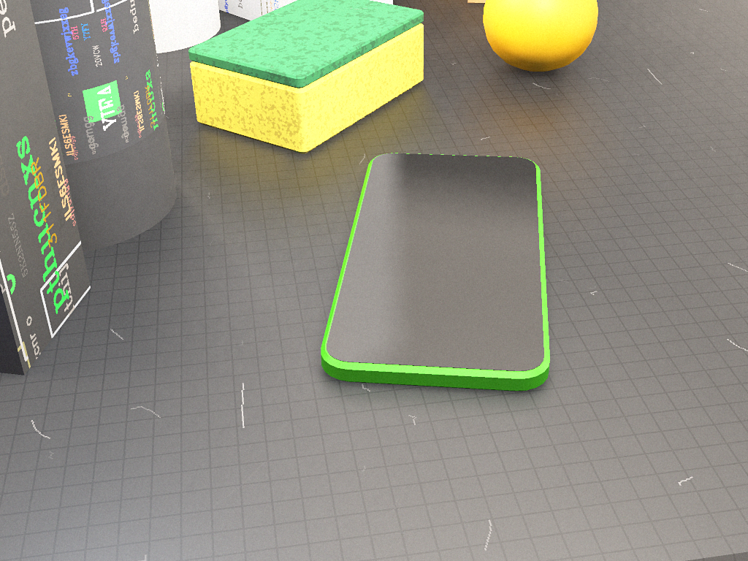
z offset the sponge at (307, 70) from the phone at (443, 277): 9.1 cm
the sponge at (307, 70)–the phone at (443, 277) distance: 14.5 cm
the point at (156, 6) depth estimate: 59.0 cm
deeper of the point at (314, 60) and the point at (256, 13): the point at (256, 13)
